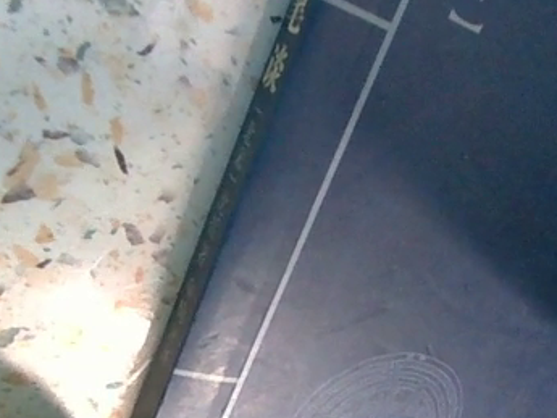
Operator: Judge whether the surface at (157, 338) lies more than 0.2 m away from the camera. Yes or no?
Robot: No.
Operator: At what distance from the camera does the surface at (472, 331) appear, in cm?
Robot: Roughly 9.4 cm from the viewpoint.
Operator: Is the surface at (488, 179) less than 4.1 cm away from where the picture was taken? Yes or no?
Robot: No.
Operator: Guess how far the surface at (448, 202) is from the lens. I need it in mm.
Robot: Roughly 83 mm.
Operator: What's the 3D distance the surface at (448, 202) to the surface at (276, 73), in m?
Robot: 0.028 m
